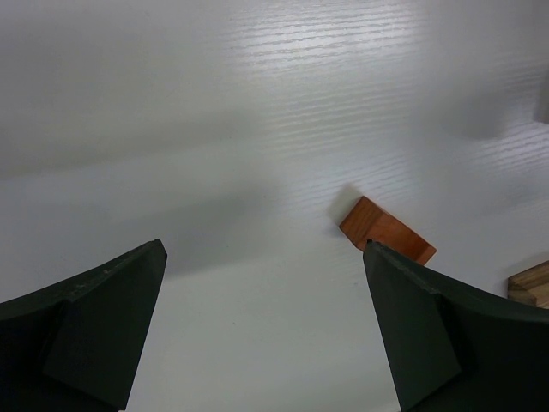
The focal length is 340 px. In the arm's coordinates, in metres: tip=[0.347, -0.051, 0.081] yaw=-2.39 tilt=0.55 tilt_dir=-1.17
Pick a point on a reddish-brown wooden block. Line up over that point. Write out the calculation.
Reddish-brown wooden block: pixel (366, 222)
Spot straight below the gripper: (242, 195)
Gap right in the image ≈ 0.079 m
Gap up in the image ≈ -0.019 m
Image right, in the arm's axes = (cos(yaw), sin(yaw)) = (cos(-2.39), sin(-2.39)) = (-0.731, -0.683)
Image up, in the arm's axes = (-sin(yaw), cos(yaw)) = (0.683, -0.731)
Move = gap right × image right + gap up × image up = 0.079 × (-0.731, -0.683) + (-0.019) × (0.683, -0.731) = (-0.071, -0.040) m
New position = tip + move = (0.347, -0.051) + (-0.071, -0.040) = (0.276, -0.091) m
Distance to move = √((-0.071)² + (-0.040)²) = 0.081 m
Already lined up (within 0.02 m)? 0.081 ≥ 0.02, so no
